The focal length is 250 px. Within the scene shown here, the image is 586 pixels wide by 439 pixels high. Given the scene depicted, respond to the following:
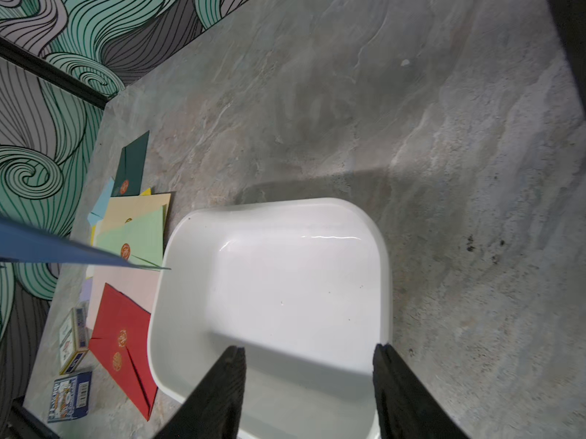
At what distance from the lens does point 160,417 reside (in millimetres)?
316

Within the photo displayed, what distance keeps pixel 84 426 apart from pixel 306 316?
43.7cm

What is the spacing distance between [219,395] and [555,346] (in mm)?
199

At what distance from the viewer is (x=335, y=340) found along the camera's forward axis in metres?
0.216

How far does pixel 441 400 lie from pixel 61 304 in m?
0.726

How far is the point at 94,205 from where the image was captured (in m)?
0.598

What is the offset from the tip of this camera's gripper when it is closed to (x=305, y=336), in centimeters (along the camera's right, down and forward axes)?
(0.8, 5.2, 13.6)

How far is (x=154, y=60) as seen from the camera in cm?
61.4

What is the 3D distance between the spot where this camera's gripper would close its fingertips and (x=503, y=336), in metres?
0.153

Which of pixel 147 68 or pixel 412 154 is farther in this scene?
pixel 147 68

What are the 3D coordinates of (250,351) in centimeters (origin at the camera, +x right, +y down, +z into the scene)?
(-4.3, 12.9, 26.2)

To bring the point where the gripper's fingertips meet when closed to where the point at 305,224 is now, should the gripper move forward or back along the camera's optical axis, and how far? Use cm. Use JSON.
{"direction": "forward", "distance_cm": 14.1}

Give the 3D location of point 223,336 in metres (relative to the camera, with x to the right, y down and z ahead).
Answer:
(-0.077, 0.124, 0.286)

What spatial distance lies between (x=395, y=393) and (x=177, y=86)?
1.798 ft

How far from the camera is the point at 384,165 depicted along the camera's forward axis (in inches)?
8.99

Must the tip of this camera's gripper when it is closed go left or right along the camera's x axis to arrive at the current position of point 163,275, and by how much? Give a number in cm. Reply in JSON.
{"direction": "left", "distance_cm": 14.7}

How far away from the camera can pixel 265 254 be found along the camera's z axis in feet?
0.915

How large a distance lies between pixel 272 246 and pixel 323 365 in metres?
0.119

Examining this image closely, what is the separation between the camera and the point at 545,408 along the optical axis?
0.468 ft

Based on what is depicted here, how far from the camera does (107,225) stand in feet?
1.655

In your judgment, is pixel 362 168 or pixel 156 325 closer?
pixel 362 168

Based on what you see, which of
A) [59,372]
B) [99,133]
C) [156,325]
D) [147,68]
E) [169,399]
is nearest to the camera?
[156,325]

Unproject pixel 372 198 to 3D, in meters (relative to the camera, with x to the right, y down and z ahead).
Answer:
(0.076, -0.018, 0.229)

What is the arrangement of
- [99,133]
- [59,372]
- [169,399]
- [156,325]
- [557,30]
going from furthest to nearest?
1. [99,133]
2. [59,372]
3. [169,399]
4. [156,325]
5. [557,30]

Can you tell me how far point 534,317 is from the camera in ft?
0.505

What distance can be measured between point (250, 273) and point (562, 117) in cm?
29.2

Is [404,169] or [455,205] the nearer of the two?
[455,205]
